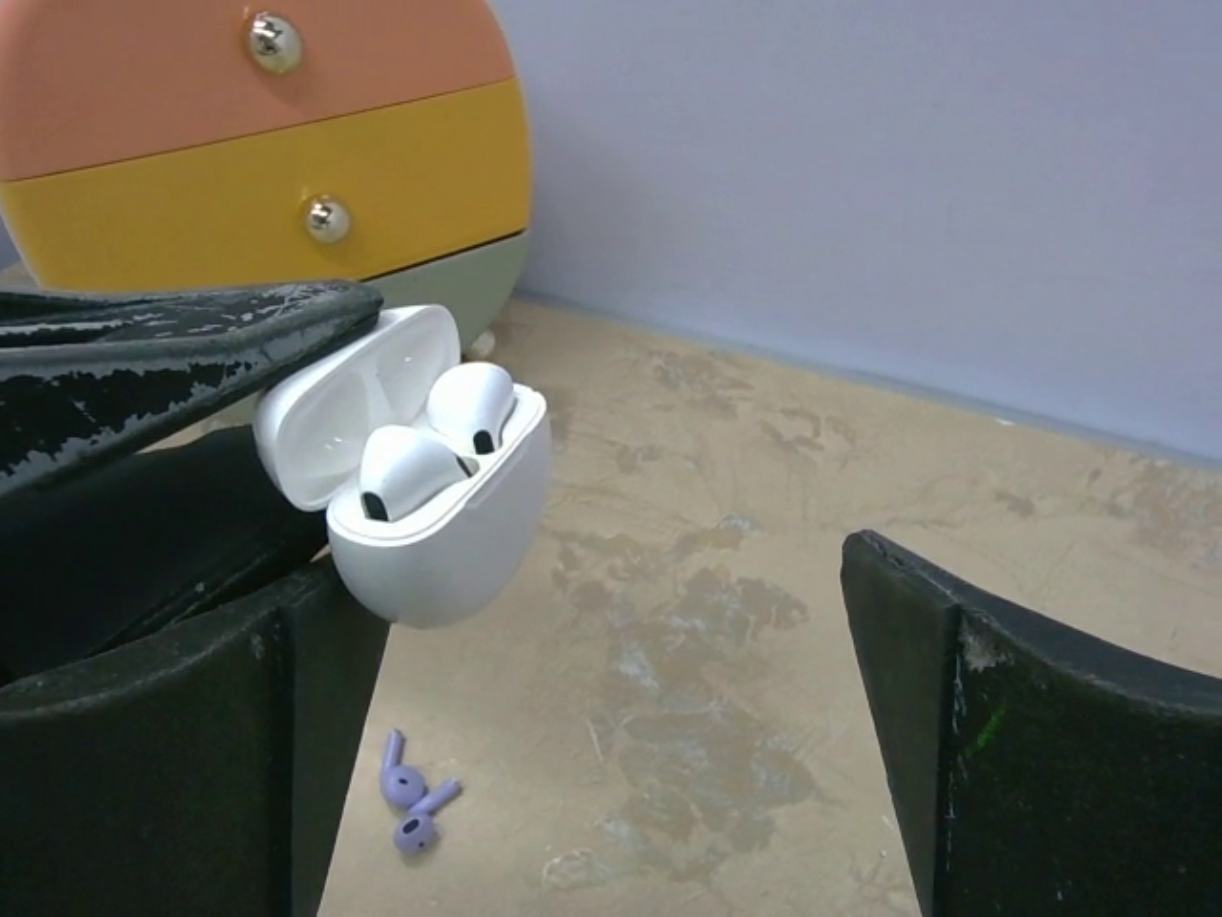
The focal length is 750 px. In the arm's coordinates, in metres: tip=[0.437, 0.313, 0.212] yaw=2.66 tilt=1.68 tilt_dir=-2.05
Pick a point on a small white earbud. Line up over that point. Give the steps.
Small white earbud: at (468, 409)
Where the gripper would land: (611, 868)
Offset right in the picture ≈ -0.026 m
Offset up in the picture ≈ 0.002 m
Picture right, in the arm's axes = (cos(yaw), sin(yaw)) = (cos(2.66), sin(2.66)) = (-0.886, 0.463)
Picture up, in the arm's axes = (-sin(yaw), cos(yaw)) = (-0.463, -0.886)
Move = offset right × picture right + offset up × picture up = -0.026 × (-0.886, 0.463) + 0.002 × (-0.463, -0.886) = (0.022, -0.014) m
New position = tip + move = (0.437, 0.313) + (0.022, -0.014) = (0.459, 0.299) m
Length of the move = √(0.022² + (-0.014)²) = 0.026 m
Lined up before moving (within 0.02 m)? 0.026 ≥ 0.02, so no
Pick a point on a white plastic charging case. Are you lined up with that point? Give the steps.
White plastic charging case: at (430, 568)
Where the gripper would land: (611, 868)
Offset right in the picture ≈ -0.029 m
Offset up in the picture ≈ -0.025 m, ignoring height (the point only appears above the landing spot because of the viewpoint)
Picture right, in the arm's axes = (cos(yaw), sin(yaw)) = (cos(2.66), sin(2.66)) = (-0.886, 0.463)
Picture up, in the arm's axes = (-sin(yaw), cos(yaw)) = (-0.463, -0.886)
Move = offset right × picture right + offset up × picture up = -0.029 × (-0.886, 0.463) + (-0.025) × (-0.463, -0.886) = (0.037, 0.009) m
New position = tip + move = (0.437, 0.313) + (0.037, 0.009) = (0.474, 0.322) m
Length of the move = √(0.037² + 0.009²) = 0.038 m
Lined up (within 0.02 m)? 0.038 ≥ 0.02, so no
